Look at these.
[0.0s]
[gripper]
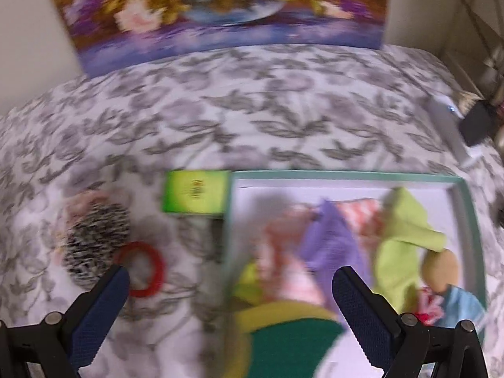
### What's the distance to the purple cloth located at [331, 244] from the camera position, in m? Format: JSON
{"estimate_m": 0.154}

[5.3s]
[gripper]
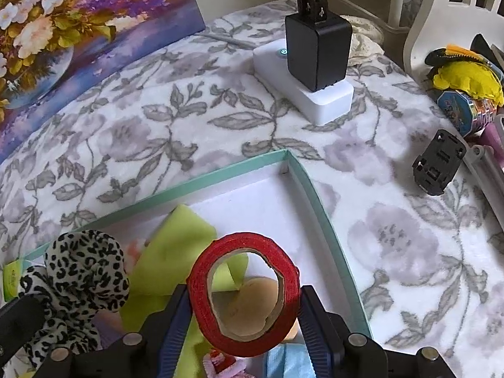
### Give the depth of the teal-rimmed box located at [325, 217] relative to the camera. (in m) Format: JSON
{"estimate_m": 0.161}

